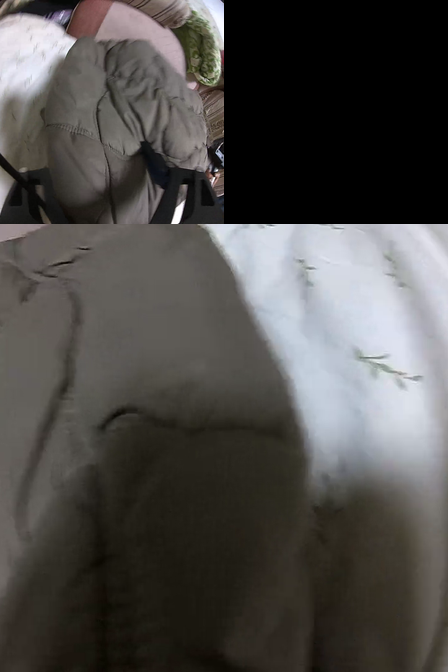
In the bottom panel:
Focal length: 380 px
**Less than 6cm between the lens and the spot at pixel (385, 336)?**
nope

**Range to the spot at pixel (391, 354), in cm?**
The depth is 13.5cm.

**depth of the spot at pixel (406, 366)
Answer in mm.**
Its depth is about 129mm.

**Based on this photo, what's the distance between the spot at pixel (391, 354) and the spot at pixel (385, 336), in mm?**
That's roughly 10mm.

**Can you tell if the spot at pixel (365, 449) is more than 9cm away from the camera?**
yep

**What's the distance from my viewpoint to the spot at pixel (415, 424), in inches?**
Somewhere near 4.7in.

